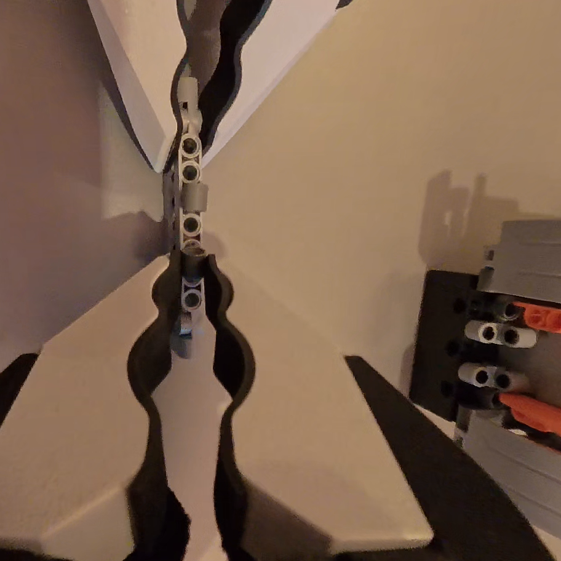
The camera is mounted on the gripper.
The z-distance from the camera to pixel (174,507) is 18.7 cm.
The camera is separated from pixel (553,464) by 15.9 cm.
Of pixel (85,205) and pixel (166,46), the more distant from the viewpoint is pixel (85,205).
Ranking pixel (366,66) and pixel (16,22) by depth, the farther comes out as pixel (366,66).
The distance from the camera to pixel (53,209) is 16.0 cm.
